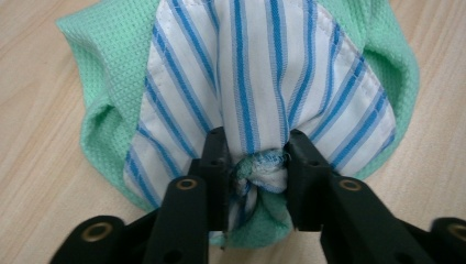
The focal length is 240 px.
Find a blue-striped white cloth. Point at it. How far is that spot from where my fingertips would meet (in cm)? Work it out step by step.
Where the fingertips would meet: at (253, 147), depth: about 11.4 cm
Blue-striped white cloth: at (259, 70), depth: about 8.6 cm
Forward = object depth - fingertip depth = 8.6 - 11.4 = -2.8 cm
Right of the fingertips: about 0.0 cm
Down from the fingertips: about -3.0 cm
Distance = sqrt(forward^2 + right^2 + down^2) = sqrt((-2.8)^2 + 0.0^2 + (-3.0)^2) = 4.1 cm
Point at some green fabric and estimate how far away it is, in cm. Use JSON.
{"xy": [107, 32], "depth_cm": 9.7}
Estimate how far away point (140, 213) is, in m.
0.097
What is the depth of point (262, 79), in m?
0.086
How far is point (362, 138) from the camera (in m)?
0.092
